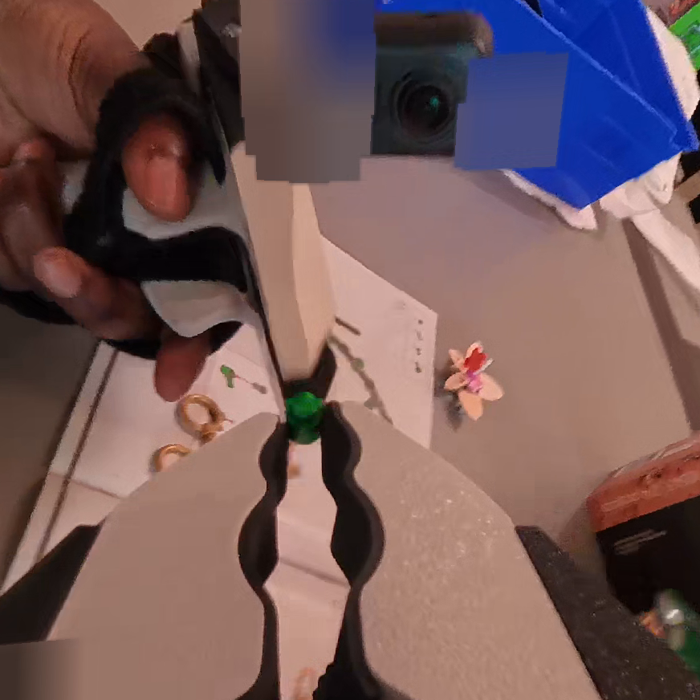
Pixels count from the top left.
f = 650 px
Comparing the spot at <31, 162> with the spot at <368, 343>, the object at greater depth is the spot at <368, 343>.
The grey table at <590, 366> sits fifty-two centimetres from the camera.
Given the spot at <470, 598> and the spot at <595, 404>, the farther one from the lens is the spot at <595, 404>.
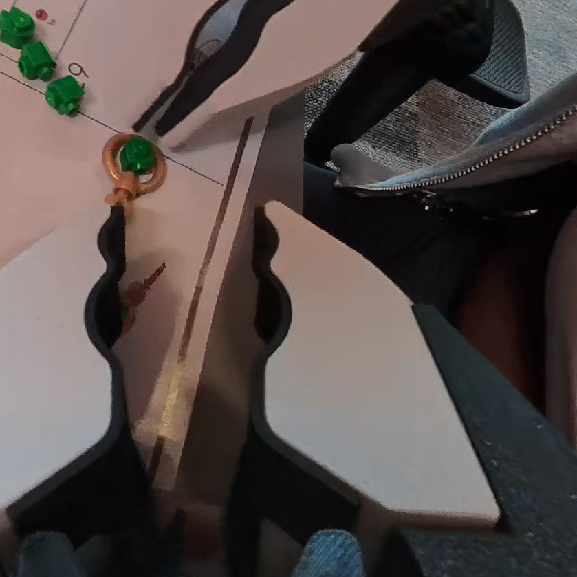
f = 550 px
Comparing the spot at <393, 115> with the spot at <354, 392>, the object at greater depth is the spot at <393, 115>.
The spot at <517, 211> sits twenty-nine centimetres from the camera.
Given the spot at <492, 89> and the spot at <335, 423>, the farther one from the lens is the spot at <492, 89>.
